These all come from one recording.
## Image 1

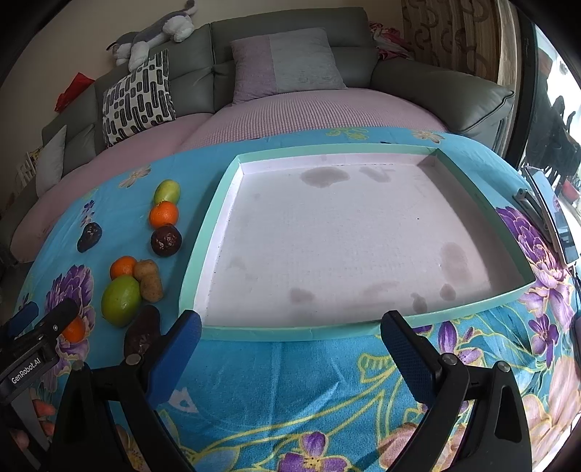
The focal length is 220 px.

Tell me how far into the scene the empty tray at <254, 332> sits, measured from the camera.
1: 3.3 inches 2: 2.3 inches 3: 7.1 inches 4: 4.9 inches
4: 4.9 inches
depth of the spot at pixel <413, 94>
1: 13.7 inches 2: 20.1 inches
2: 20.1 inches
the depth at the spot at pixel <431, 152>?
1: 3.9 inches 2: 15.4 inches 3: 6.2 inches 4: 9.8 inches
4: 9.8 inches
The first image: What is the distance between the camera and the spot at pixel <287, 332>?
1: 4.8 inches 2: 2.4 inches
1: 4.8 inches
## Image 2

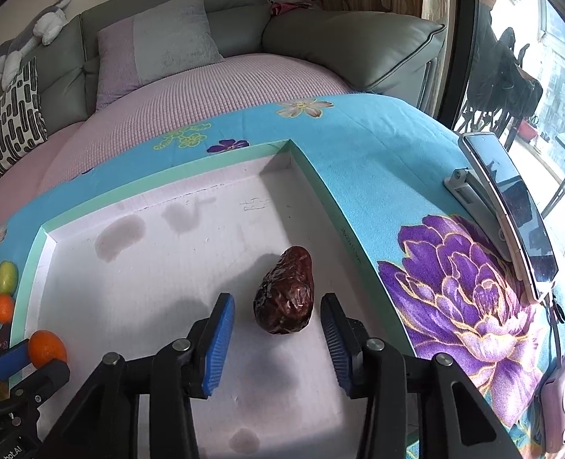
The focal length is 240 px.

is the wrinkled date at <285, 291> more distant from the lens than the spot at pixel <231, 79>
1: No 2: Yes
1: No
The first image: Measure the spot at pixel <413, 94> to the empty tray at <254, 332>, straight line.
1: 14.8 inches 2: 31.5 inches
2: 31.5 inches
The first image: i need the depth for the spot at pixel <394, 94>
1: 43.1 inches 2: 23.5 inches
2: 23.5 inches
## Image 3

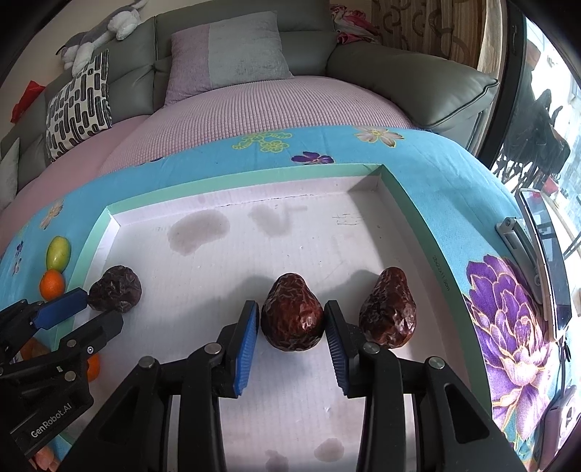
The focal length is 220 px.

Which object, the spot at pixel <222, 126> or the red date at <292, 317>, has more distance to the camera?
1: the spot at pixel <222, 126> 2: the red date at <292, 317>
1: the spot at pixel <222, 126>
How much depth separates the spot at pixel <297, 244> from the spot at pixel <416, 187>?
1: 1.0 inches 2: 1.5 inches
2: 1.5 inches
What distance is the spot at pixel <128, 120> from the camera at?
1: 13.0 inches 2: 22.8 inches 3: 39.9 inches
2: 22.8 inches
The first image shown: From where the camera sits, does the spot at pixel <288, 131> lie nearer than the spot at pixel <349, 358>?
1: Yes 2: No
2: No
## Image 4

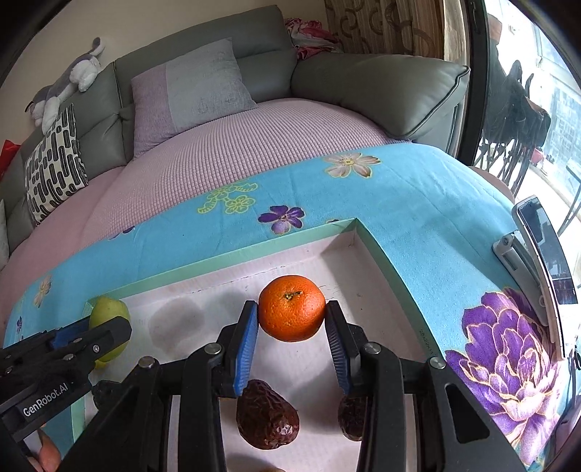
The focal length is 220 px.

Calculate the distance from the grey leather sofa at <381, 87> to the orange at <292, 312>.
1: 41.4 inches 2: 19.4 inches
2: 19.4 inches
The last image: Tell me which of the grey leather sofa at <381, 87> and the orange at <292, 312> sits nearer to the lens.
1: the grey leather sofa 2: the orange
2: the orange
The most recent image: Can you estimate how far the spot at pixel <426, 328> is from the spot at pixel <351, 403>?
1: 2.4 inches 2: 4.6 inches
1: 2.4 inches
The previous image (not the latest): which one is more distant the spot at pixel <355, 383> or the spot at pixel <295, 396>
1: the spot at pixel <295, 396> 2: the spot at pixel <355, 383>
1: the spot at pixel <295, 396>
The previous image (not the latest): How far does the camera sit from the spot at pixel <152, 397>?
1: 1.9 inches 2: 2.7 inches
1: 1.9 inches
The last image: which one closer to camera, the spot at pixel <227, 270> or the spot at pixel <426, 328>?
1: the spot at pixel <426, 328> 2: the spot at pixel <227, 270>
1: the spot at pixel <426, 328>
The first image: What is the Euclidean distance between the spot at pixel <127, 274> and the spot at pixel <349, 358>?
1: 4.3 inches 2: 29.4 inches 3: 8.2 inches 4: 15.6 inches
3: 8.2 inches
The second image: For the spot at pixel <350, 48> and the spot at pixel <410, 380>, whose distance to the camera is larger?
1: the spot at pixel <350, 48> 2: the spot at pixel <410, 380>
1: the spot at pixel <350, 48>
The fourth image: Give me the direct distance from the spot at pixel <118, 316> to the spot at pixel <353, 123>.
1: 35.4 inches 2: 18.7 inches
2: 18.7 inches
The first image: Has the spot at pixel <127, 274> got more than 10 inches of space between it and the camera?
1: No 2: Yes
1: No
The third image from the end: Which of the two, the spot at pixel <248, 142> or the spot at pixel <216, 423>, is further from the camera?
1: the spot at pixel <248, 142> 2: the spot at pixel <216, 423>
1: the spot at pixel <248, 142>
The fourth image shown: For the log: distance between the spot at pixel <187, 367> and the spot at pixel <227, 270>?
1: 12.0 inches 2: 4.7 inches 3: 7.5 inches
2: 4.7 inches
